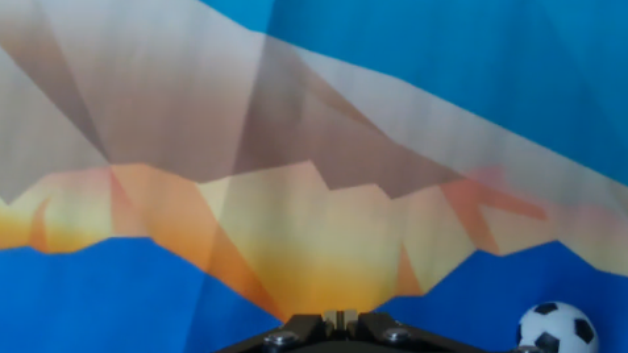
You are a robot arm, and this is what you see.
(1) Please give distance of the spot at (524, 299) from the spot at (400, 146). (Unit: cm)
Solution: 9.6 cm
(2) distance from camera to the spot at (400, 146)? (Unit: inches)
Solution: 11.7 in
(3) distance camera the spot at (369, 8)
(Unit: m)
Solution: 0.301 m
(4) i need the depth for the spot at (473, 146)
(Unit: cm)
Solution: 29.4 cm
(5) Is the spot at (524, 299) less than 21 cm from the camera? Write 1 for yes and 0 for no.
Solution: 0
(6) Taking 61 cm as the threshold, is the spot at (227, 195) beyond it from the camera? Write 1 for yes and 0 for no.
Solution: 0
